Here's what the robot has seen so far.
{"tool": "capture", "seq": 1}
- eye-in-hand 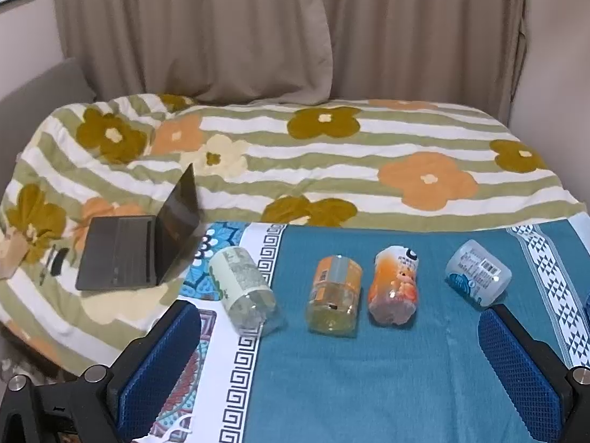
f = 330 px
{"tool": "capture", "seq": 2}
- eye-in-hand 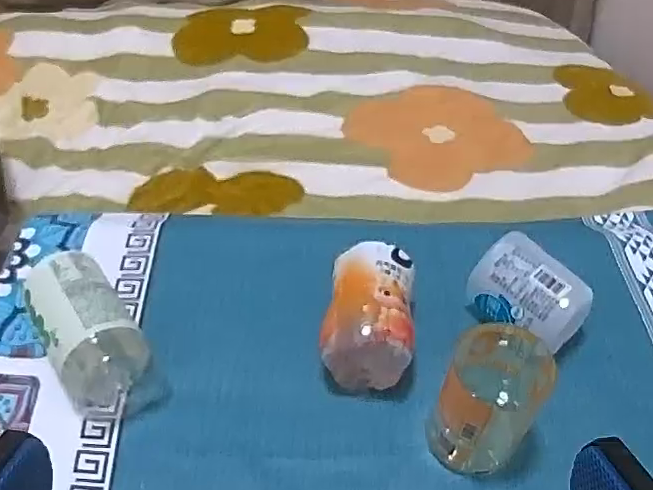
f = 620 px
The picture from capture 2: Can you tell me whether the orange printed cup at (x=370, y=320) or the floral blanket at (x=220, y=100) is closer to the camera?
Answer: The orange printed cup, it seems.
